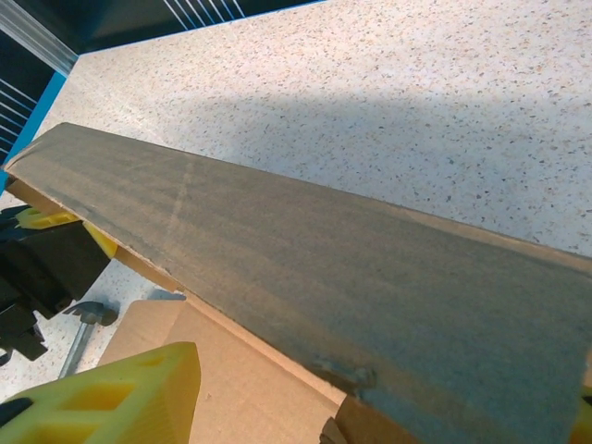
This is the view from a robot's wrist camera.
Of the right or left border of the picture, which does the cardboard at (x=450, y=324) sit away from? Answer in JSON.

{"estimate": "left"}

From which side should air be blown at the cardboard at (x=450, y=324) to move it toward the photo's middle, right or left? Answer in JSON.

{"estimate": "right"}

